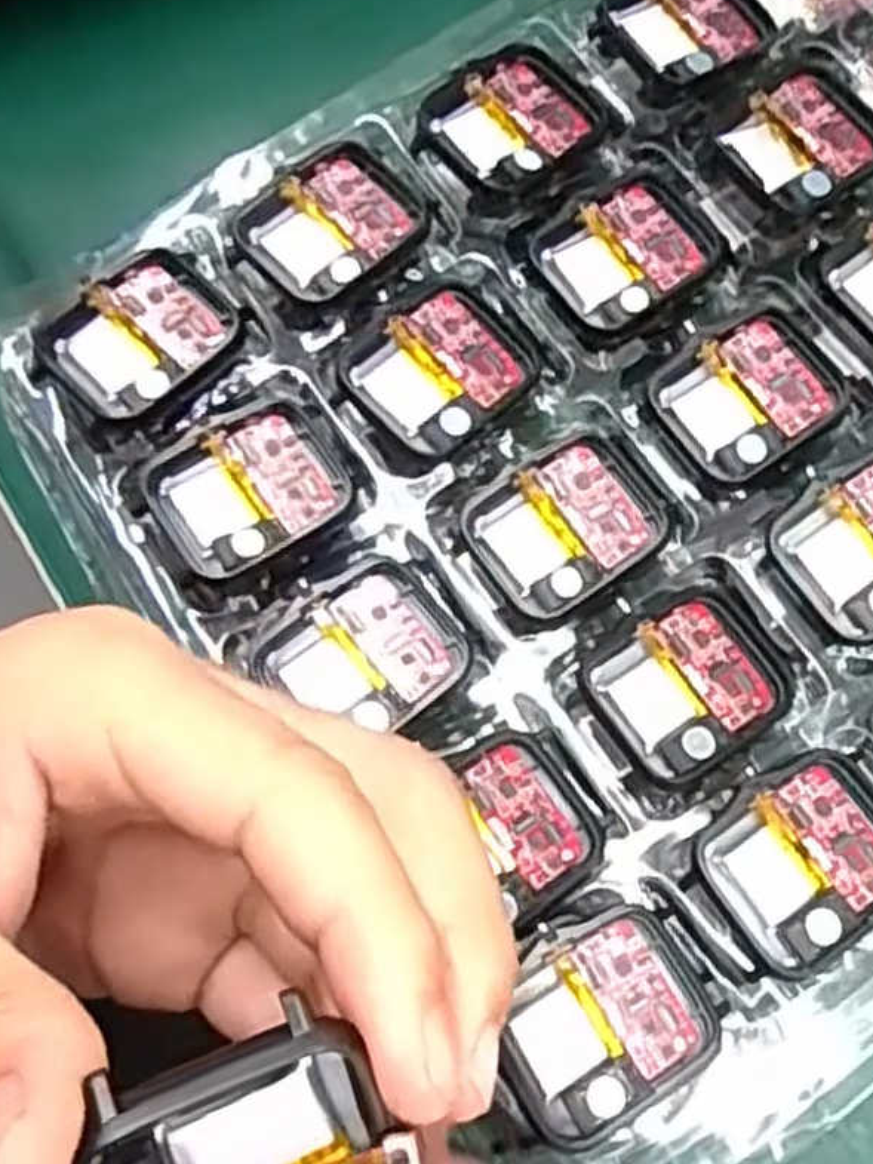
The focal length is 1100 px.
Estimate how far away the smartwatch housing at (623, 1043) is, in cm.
22.4
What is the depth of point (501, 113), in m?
0.284
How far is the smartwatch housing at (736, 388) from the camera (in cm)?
27.2
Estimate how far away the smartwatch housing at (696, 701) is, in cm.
25.0
